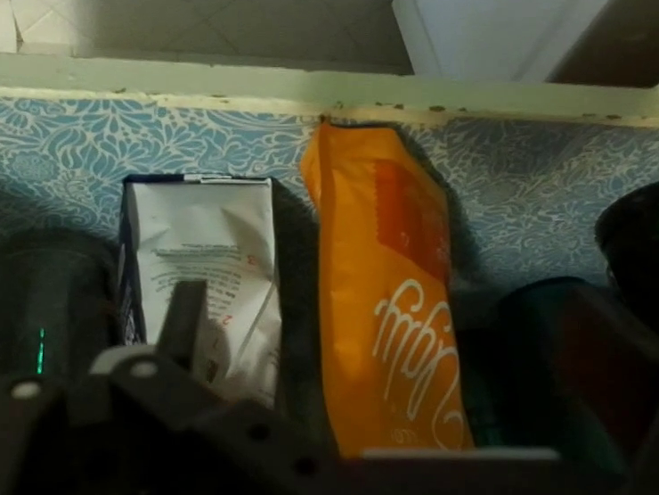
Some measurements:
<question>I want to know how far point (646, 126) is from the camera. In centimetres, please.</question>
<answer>34.3 centimetres</answer>
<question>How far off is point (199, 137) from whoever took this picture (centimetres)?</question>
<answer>28.6 centimetres</answer>
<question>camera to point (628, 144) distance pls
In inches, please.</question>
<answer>13.9 inches</answer>
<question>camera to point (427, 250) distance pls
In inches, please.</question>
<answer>11.7 inches</answer>
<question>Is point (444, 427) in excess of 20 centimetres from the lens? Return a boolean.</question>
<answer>true</answer>
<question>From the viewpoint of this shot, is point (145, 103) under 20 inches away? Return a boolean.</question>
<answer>true</answer>
